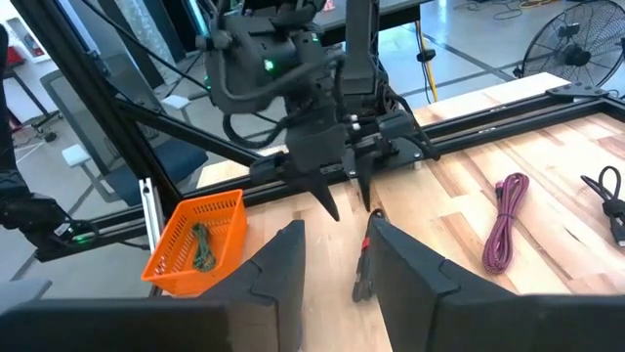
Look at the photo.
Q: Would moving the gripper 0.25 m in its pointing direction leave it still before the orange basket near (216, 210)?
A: Yes.
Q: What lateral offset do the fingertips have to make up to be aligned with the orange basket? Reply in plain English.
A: The lateral offset of the orange basket from the gripper fingertips is 0.162 m left.
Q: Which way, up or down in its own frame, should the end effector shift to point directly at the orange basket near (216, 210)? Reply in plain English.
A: In the gripper frame, the vertical direction toward the orange basket near (216, 210) is down.
